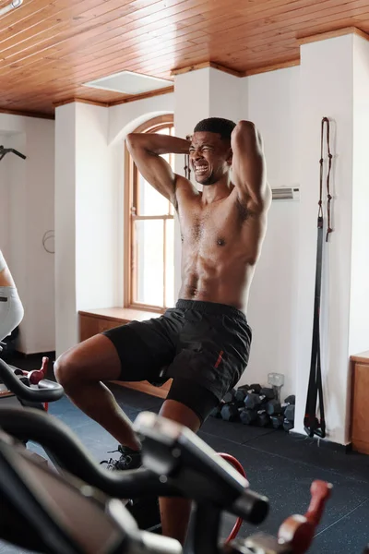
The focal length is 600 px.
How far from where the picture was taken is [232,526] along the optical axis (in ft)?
7.49

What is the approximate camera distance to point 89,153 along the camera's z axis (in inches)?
234

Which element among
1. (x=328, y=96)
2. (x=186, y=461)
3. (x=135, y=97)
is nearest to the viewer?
(x=186, y=461)

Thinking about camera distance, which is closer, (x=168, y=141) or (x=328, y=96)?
(x=168, y=141)

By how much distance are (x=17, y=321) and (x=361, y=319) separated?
2187mm

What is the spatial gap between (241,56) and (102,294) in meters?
2.79

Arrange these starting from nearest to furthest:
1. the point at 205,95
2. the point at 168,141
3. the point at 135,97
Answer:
1. the point at 168,141
2. the point at 205,95
3. the point at 135,97

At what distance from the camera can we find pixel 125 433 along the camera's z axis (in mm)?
2227

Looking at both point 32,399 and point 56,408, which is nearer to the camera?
point 32,399

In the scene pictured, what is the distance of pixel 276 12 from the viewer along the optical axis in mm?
3557

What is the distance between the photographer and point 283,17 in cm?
363

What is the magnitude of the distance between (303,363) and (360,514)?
122 centimetres

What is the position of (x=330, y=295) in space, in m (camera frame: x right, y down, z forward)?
(0.94, 0.12, 3.87)

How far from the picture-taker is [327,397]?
3.89m

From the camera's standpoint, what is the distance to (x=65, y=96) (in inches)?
230

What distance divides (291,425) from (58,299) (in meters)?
2.93

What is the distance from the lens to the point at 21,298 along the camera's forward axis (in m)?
6.67

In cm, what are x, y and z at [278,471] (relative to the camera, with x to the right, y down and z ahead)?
(55, 114, 350)

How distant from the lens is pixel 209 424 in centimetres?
446

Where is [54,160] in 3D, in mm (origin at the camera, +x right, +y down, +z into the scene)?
(-1407, -1267, 6496)

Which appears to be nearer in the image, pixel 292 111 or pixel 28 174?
pixel 292 111

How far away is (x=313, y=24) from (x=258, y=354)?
2434 mm

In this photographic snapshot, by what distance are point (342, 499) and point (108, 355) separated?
1.70m
